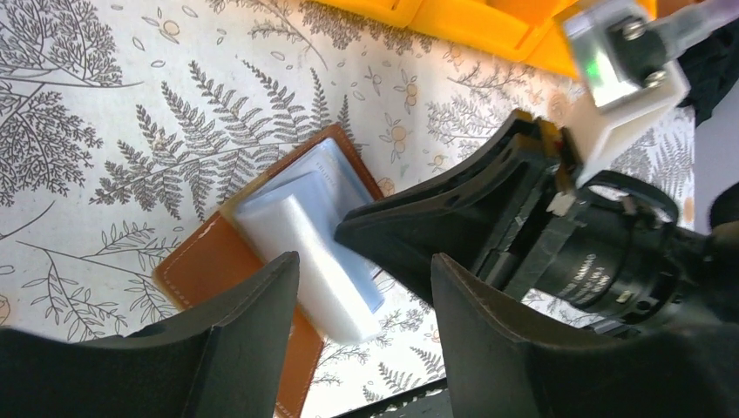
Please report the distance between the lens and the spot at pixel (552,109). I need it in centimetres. 38.1 cm.
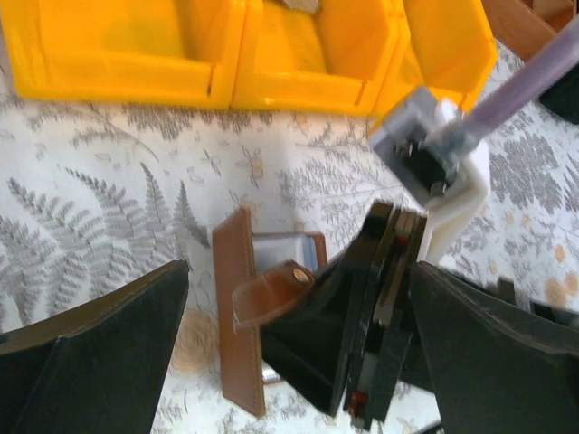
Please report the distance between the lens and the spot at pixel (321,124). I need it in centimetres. 33.3 cm.
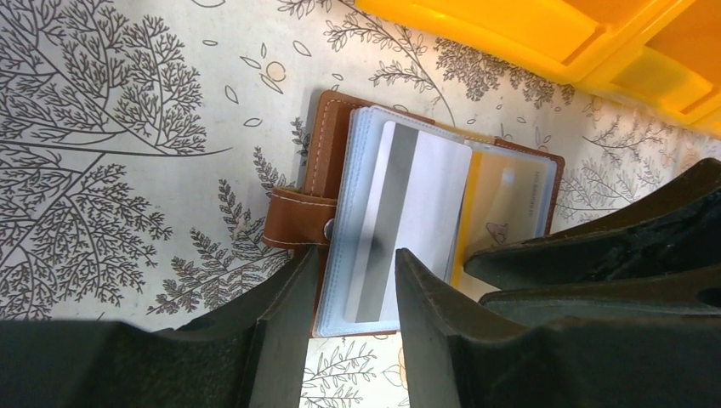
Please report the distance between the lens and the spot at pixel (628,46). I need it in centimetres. 16.0 cm.
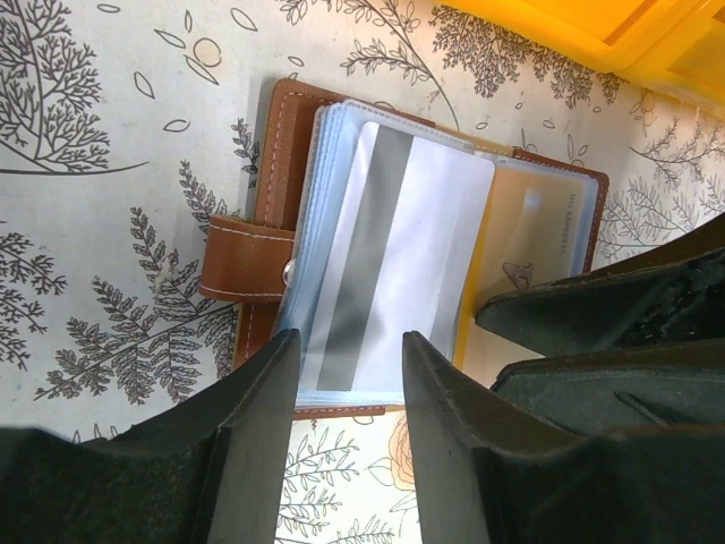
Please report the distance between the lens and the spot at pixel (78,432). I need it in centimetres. 12.8 cm.
